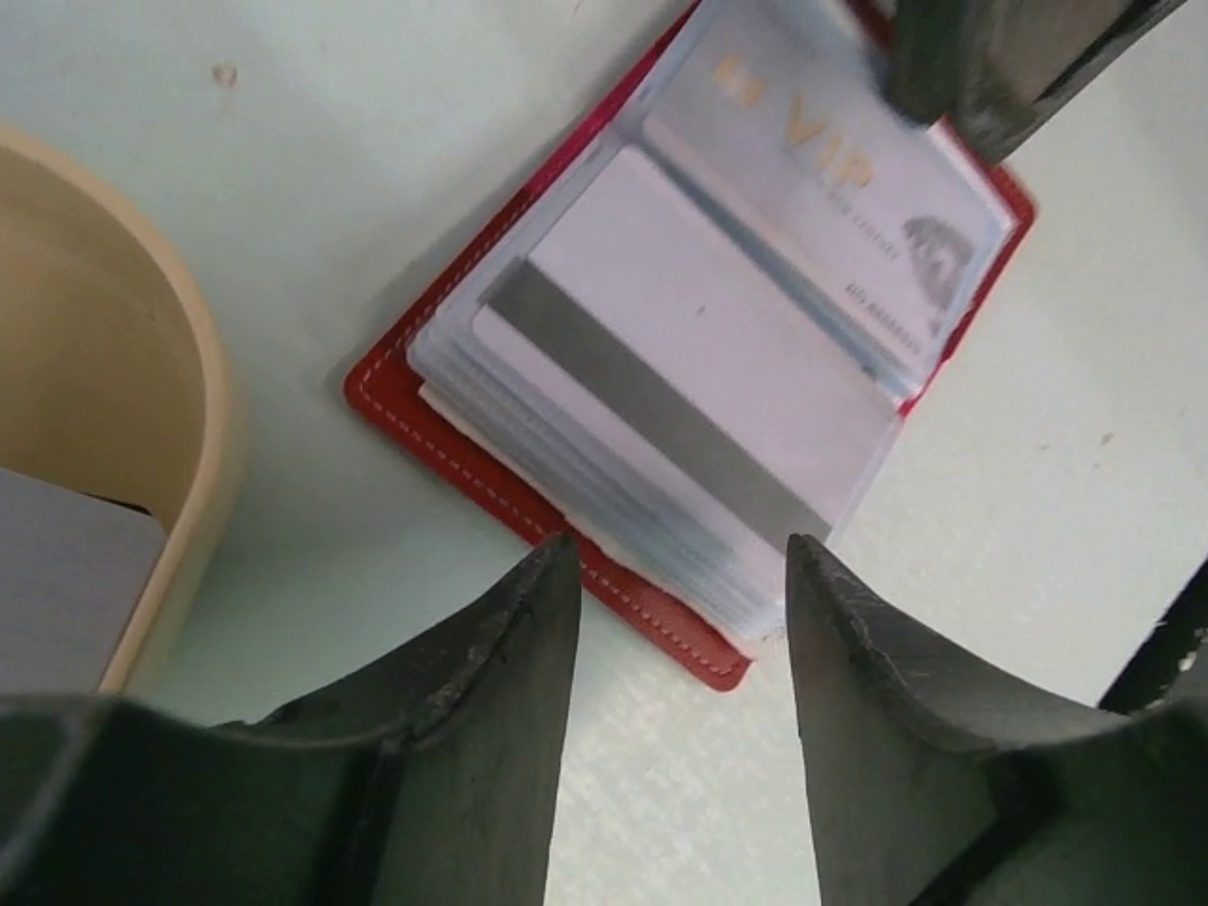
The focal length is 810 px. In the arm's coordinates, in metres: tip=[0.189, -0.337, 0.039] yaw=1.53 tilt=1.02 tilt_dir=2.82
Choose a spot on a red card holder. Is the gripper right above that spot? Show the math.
Red card holder: at (382, 382)
Going straight down, the gripper lands at: (656, 550)
Offset right in the picture ≈ -0.050 m
Offset up in the picture ≈ 0.033 m
Picture right, in the arm's axes = (cos(yaw), sin(yaw)) = (cos(1.53), sin(1.53)) = (0.041, 0.999)
Picture up, in the arm's axes = (-sin(yaw), cos(yaw)) = (-0.999, 0.041)
Move = offset right × picture right + offset up × picture up = -0.050 × (0.041, 0.999) + 0.033 × (-0.999, 0.041) = (-0.035, -0.049) m
Target = tip + move = (0.189, -0.337) + (-0.035, -0.049) = (0.154, -0.386) m
Length of the move = √((-0.035)² + (-0.049)²) = 0.060 m
Lined up (within 0.02 m)? 0.060 ≥ 0.02, so no
